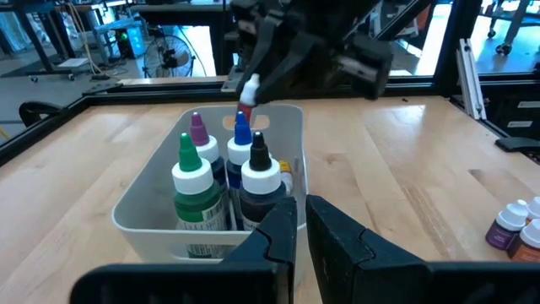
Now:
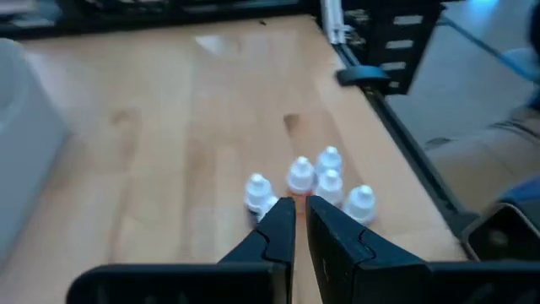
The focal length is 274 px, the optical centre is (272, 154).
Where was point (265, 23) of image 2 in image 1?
[407, 100]
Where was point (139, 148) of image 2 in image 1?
[360, 181]
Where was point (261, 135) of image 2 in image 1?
[457, 181]
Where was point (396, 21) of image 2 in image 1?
[520, 105]
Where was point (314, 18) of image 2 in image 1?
[447, 98]
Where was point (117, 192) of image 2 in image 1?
[362, 209]
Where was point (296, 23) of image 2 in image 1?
[432, 101]
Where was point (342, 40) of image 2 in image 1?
[485, 117]
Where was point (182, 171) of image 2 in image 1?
[406, 200]
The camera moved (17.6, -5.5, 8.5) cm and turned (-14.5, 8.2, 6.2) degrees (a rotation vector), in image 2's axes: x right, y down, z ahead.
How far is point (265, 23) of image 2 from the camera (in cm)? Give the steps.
In image 1: (407, 100)
Lens distortion: small
Corrected for the turn = (407, 100) rotated by (14.5, -8.2, -6.2) degrees = (360, 15)
Disparity in x = 360 - 265 = 95 px
Pixels from centre = 360 - 272 = 88 px
Depth = (focal length * move right - pixels from centre * move ahead) / disparity = (274 * 17.6 - 88 * 8.5) / 95 = (4822.4 - 748) / 95 = 4074.4 / 95 = 42.9 cm
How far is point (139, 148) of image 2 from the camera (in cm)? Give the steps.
In image 1: (360, 181)
Lens distortion: small
Corrected for the turn = (360, 181) rotated by (14.5, -8.2, -6.2) degrees = (318, 104)
Disparity in x = 318 - 139 = 179 px
Pixels from centre = 318 - 272 = 46 px
Depth = (focal length * move right - pixels from centre * move ahead) / disparity = (274 * 17.6 - 46 * 8.5) / 179 = (4822.4 - 391) / 179 = 4431.4 / 179 = 24.8 cm
